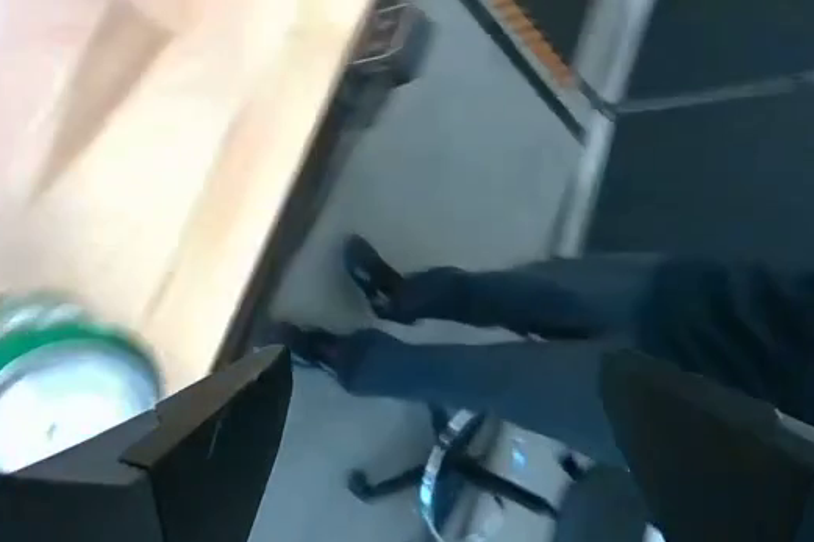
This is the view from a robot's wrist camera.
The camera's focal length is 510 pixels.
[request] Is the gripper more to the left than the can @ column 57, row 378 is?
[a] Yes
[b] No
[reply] b
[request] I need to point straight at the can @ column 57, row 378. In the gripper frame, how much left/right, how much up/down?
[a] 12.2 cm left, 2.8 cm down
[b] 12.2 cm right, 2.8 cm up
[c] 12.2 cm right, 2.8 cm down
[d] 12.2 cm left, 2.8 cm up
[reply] a
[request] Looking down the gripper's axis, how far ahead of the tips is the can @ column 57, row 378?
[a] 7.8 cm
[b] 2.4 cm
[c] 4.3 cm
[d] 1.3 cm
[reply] c
